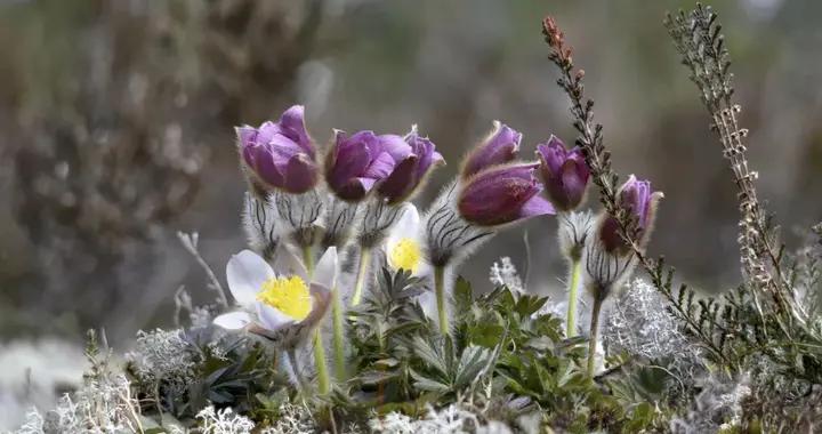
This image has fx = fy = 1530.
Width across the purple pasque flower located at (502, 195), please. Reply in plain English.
Probably around 0.8 inches.
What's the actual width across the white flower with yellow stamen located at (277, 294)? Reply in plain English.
Maybe 1.8 inches.
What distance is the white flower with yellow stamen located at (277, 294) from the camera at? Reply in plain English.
Looks like 22.2 inches.
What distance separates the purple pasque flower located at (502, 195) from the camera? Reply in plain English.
22.3 inches.
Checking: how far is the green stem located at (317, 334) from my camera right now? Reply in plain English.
Maybe 22.0 inches.
